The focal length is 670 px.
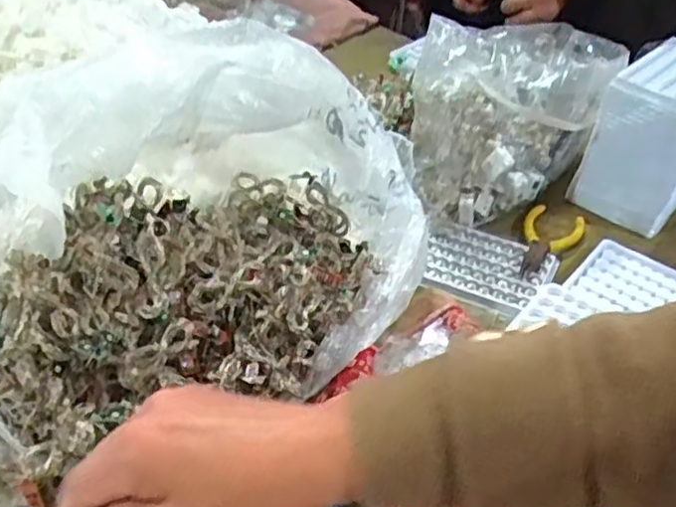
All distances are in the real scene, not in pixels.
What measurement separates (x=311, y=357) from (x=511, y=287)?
205mm

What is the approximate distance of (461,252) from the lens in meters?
0.596

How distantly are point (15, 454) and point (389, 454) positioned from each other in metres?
0.240

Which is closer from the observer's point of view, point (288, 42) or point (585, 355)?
point (585, 355)

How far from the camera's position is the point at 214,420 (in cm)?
29.6

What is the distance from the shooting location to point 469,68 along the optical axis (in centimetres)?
54.8

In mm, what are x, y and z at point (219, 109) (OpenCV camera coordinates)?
(-73, -88, 442)

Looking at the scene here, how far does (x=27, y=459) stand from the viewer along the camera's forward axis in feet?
1.255

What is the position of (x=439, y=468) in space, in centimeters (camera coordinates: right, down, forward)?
(4.3, 9.1, 27.3)

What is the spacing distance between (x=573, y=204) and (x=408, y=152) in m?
0.214

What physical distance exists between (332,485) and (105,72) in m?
0.273

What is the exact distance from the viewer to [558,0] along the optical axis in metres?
0.869

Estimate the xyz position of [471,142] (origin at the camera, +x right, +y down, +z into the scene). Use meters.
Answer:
(0.119, -0.096, 0.601)

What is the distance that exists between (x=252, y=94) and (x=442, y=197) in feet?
0.741

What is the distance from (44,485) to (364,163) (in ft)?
0.977

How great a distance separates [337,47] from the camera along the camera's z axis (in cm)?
93.3

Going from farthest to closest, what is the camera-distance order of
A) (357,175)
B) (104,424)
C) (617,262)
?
(617,262), (357,175), (104,424)

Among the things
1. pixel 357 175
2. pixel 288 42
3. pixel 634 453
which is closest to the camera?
pixel 634 453

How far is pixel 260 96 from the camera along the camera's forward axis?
0.451m

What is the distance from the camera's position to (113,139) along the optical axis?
1.349 ft

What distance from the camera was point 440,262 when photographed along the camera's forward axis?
0.586 metres

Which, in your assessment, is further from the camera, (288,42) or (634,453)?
(288,42)

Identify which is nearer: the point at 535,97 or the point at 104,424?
the point at 104,424
